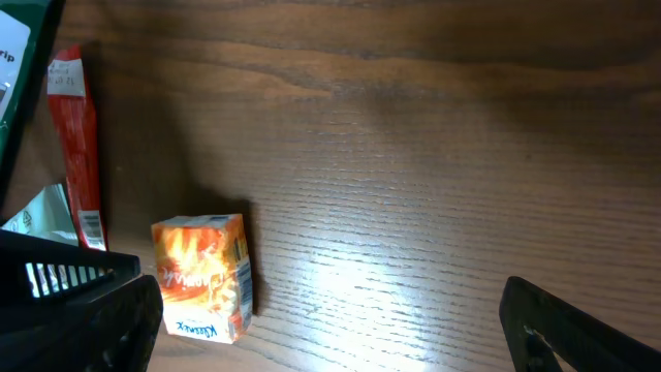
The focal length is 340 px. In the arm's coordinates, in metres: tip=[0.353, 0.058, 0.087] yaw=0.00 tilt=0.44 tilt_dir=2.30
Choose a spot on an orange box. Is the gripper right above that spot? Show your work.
Orange box: pixel (202, 261)
Spot straight below the gripper: (380, 229)
Offset right in the image ≈ -0.098 m
Offset up in the image ≈ -0.021 m
Image right, in the arm's axes = (cos(yaw), sin(yaw)) = (cos(0.00), sin(0.00)) = (1.000, 0.000)
Image up, in the arm's axes = (-sin(yaw), cos(yaw)) = (0.000, 1.000)
Move = offset right · image right + offset up · image up = -0.098 · (1.000, 0.000) + (-0.021) · (0.000, 1.000) = (-0.098, -0.021) m
Target = tip + move = (0.353, 0.058) + (-0.098, -0.021) = (0.255, 0.037) m
Distance to move = √((-0.098)² + (-0.021)²) = 0.100 m
Lined up (within 0.02 m)? 0.100 ≥ 0.02, so no
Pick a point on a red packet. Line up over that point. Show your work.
Red packet: pixel (69, 98)
Spot straight below the gripper: (380, 229)
Offset right in the image ≈ -0.213 m
Offset up in the image ≈ 0.078 m
Image right, in the arm's axes = (cos(yaw), sin(yaw)) = (cos(0.00), sin(0.00)) = (1.000, 0.000)
Image up, in the arm's axes = (-sin(yaw), cos(yaw)) = (0.000, 1.000)
Move = offset right · image right + offset up · image up = -0.213 · (1.000, 0.000) + 0.078 · (0.000, 1.000) = (-0.213, 0.078) m
Target = tip + move = (0.353, 0.058) + (-0.213, 0.078) = (0.140, 0.136) m
Distance to move = √((-0.213)² + 0.078²) = 0.227 m
Lined up already (within 0.02 m)? 0.227 ≥ 0.02, so no
